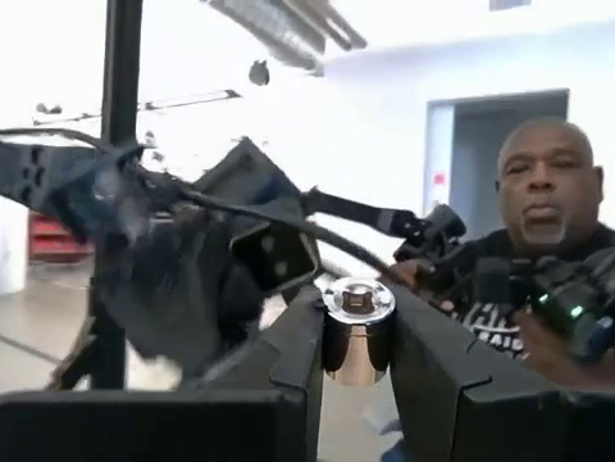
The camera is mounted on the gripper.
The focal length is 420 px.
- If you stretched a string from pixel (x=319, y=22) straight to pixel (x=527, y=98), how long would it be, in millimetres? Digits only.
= 1510
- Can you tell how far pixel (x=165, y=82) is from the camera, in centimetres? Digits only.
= 339.5
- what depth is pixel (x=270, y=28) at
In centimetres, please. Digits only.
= 286.0
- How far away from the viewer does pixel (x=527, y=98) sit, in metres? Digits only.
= 2.632
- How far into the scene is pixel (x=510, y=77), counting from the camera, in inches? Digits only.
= 103.6
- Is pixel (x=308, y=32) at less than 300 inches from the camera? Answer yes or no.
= yes
